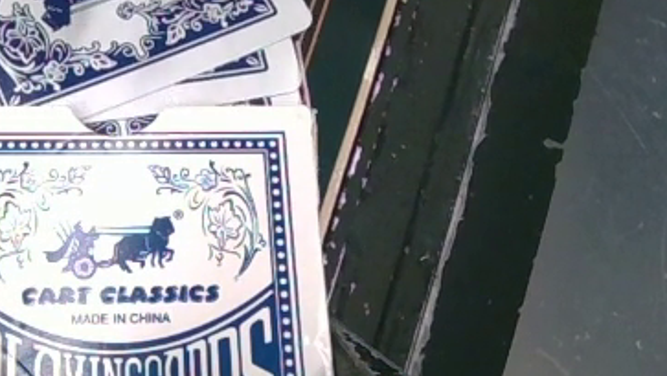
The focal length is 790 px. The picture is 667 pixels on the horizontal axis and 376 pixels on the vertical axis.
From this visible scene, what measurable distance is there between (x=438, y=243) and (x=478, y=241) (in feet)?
0.07

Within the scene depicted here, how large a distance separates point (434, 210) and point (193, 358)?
0.35m

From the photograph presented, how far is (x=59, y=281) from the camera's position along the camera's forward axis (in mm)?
114

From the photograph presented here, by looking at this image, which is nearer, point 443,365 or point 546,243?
point 443,365

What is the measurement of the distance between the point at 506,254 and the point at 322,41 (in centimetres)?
15.5

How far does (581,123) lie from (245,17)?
1.246ft

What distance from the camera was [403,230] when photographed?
17.62 inches

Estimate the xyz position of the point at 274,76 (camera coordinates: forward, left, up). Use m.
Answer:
(0.132, 0.010, 0.019)

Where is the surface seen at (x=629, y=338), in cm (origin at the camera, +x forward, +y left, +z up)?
(46.4, -15.5, -8.1)

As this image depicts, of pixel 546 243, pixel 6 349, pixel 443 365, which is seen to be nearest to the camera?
pixel 6 349

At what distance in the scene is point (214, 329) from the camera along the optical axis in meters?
0.12

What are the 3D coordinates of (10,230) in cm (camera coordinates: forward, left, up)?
(11.4, 4.9, -0.6)

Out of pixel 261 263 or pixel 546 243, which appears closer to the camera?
pixel 261 263

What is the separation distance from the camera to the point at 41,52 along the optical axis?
124 mm

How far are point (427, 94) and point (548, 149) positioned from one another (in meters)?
0.07

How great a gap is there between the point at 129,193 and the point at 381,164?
1.108 ft

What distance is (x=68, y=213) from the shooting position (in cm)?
11.7

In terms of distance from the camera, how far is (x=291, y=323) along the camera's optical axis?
0.392 feet

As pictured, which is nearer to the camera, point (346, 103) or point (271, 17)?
point (271, 17)

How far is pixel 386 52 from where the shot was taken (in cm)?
46.7

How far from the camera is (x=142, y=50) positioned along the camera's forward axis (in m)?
0.13

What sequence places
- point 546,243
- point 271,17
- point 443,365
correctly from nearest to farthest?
point 271,17
point 443,365
point 546,243

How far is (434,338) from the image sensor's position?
438mm
